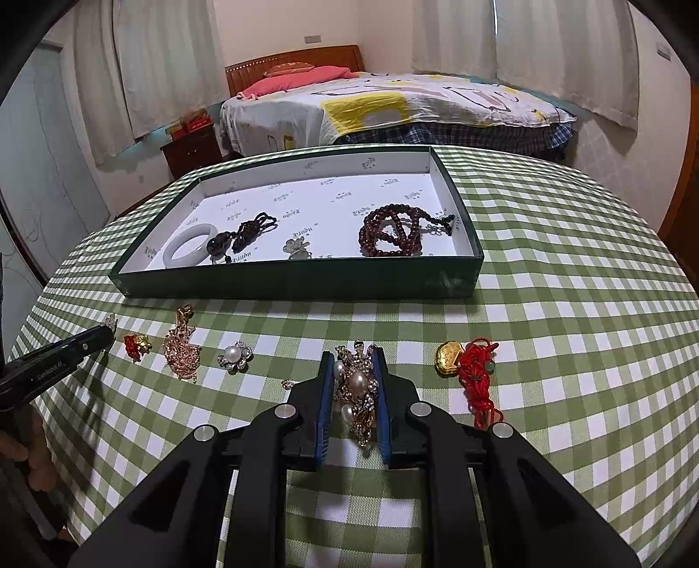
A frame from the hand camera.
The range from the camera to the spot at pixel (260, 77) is 170.0 centimetres.
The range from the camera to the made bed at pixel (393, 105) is 50.7 centimetres.
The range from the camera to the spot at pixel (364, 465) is 10.6 centimetres.
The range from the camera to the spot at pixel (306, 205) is 27.1 centimetres.
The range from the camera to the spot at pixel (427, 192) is 26.4 centimetres.
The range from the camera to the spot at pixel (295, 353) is 15.3 centimetres.
